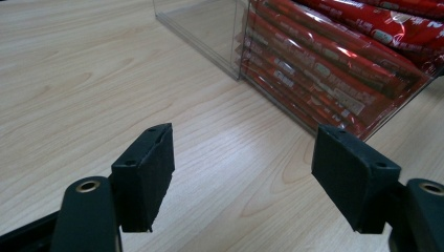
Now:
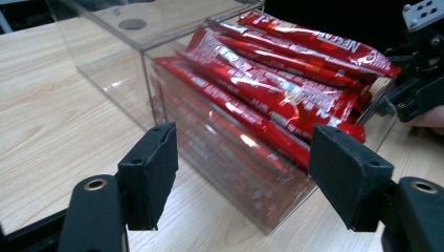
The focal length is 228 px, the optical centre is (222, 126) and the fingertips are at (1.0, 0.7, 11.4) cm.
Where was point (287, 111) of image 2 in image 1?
[393, 28]
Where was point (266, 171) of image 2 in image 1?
[364, 84]
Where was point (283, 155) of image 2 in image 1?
[388, 65]
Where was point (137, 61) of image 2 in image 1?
out of view
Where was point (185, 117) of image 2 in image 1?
[280, 43]
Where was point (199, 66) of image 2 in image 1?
out of view
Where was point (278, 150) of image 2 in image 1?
[382, 61]
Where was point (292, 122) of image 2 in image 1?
[397, 38]
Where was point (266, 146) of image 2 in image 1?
[369, 58]
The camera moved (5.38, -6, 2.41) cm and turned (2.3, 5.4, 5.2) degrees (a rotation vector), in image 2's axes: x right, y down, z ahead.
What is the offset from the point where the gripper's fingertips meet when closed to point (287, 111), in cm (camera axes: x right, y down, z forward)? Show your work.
In image 1: (393, 28)
Lens distortion: small
Without the rotation = (393, 28) rotated by (-2.3, -5.4, -5.2) degrees = (351, 31)
Parallax in y = 31 − 111 = -80 px
Pixels from centre = 31 − 126 = -95 px
Depth = (focal length × move down − pixels from centre × move ahead) ÷ parallax = (228 × (-6) − (-95) × 2.41) ÷ (-80) = (-1368 − (-228.95)) ÷ (-80) = -1139.05 ÷ (-80) = 14.2 cm
Right of the camera = (x − centre x) × depth ÷ focal length = (287 − 222) × 14.2 ÷ 228 = 4.0 cm
Down from the camera = (y − centre y) × depth ÷ focal length = (111 − 126) × 14.2 ÷ 228 = -0.9 cm
From the fingertips = (right, down, depth) − fingertips = (4.0, -0.9, 14.2) − (1.0, 0.7, 11.4) = (3.0, -1.6, 2.8) cm
Between the fingers? no
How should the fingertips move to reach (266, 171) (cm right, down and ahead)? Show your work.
In image 1: (364, 84)
Lens distortion: small
Without the rotation = (364, 84) rotated by (-2.3, -5.4, -5.2) degrees = (331, 84)
Parallax in y = 84 − 171 = -87 px
Pixels from centre = 84 − 126 = -42 px
Depth = (focal length × move down − pixels from centre × move ahead) ÷ parallax = (228 × (-6) − (-42) × 2.41) ÷ (-87) = (-1368 − (-101.22)) ÷ (-87) = -1266.78 ÷ (-87) = 14.6 cm
Right of the camera = (x − centre x) × depth ÷ focal length = (266 − 222) × 14.6 ÷ 228 = 2.8 cm
Down from the camera = (y − centre y) × depth ÷ focal length = (171 − 126) × 14.6 ÷ 228 = 2.9 cm
From the fingertips = (right, down, depth) − fingertips = (2.8, 2.9, 14.6) − (1.0, 0.7, 11.4) = (1.8, 2.2, 3.2) cm
Between the fingers? no
